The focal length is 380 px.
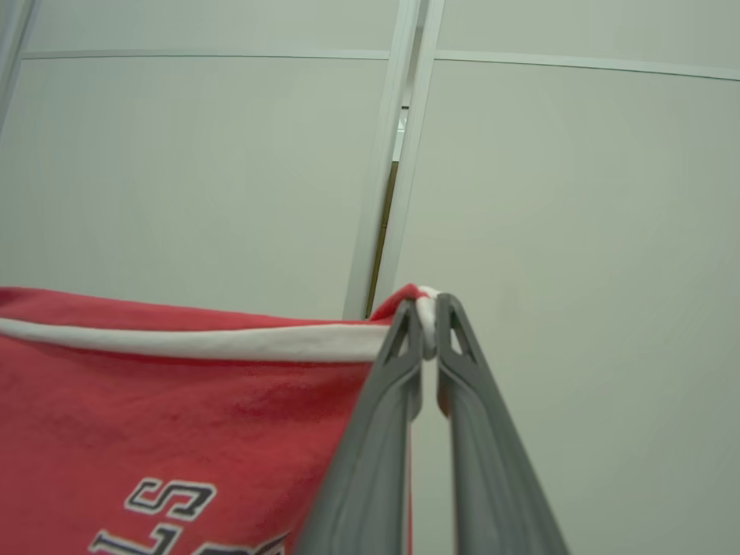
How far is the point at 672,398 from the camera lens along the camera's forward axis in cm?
41.8

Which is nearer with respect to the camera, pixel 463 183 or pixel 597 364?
pixel 597 364

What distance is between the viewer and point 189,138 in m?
0.68

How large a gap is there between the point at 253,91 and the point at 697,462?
82.6 centimetres

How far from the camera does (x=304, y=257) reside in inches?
23.31

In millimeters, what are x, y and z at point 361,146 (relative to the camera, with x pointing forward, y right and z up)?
(584, -11, 198)

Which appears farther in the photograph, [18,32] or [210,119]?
[18,32]

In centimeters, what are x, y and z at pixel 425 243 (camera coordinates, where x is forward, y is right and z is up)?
(53.2, 8.0, 4.8)

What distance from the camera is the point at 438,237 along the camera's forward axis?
0.53m

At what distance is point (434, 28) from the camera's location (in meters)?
0.56

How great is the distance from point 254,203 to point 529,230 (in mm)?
422

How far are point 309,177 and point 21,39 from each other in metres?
0.74

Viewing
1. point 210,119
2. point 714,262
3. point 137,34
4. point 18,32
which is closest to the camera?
point 714,262

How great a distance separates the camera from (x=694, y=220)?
1.409 feet

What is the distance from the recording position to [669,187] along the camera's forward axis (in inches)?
17.45

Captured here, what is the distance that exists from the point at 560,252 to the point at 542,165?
123 millimetres

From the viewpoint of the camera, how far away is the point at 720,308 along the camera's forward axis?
411 mm

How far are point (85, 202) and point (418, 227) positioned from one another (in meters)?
0.61

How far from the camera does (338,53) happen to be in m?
0.61

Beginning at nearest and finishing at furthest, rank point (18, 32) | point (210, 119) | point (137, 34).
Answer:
point (210, 119), point (137, 34), point (18, 32)

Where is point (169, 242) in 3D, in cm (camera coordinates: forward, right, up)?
(67.0, -32.7, 5.8)

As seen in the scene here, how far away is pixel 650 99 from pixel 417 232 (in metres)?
0.36
